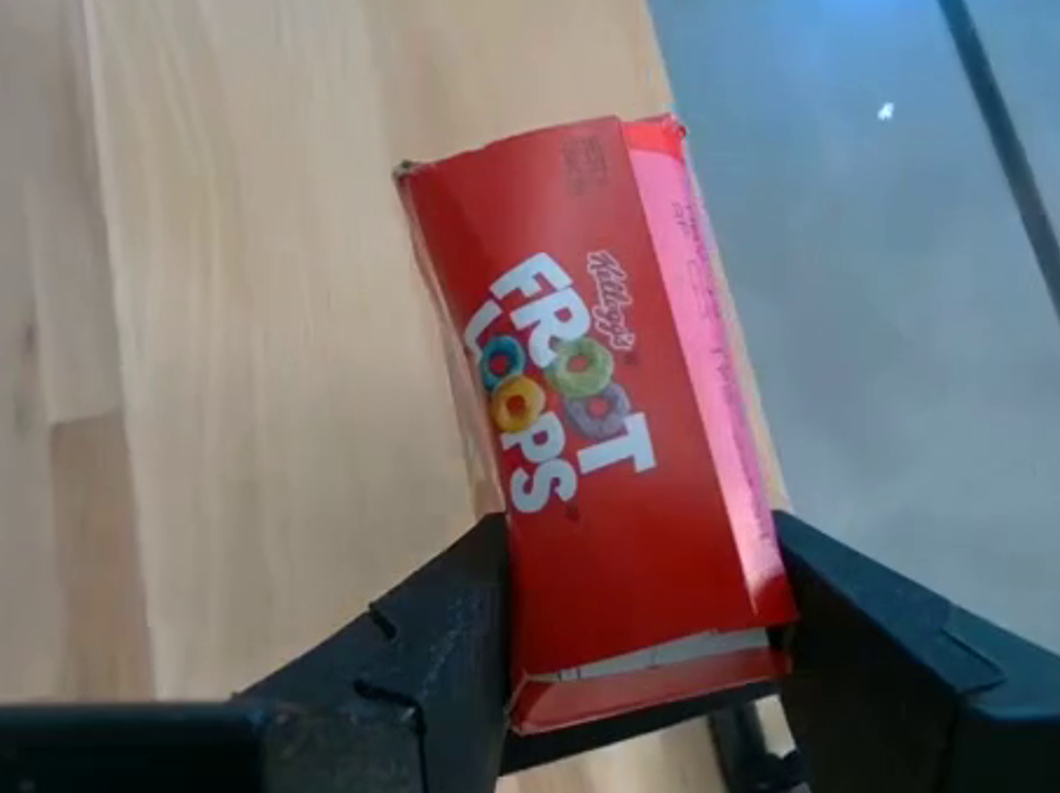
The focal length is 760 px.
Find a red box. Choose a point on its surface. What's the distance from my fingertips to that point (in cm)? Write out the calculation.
Where the fingertips would meet: pixel (648, 542), depth ~ 10.9 cm
Red box: pixel (555, 214), depth ~ 9.2 cm
Forward = object depth - fingertip depth = 9.2 - 10.9 = -1.7 cm
Right of the fingertips ~ -1.3 cm
Down from the fingertips ~ -4.3 cm
Straight-line distance = sqrt(forward**2 + right**2 + down**2) = sqrt((-1.7)**2 + (-1.3)**2 + (-4.3)**2) = 4.8 cm
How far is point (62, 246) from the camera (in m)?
0.37
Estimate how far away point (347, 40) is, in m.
0.26
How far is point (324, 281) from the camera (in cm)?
23.9
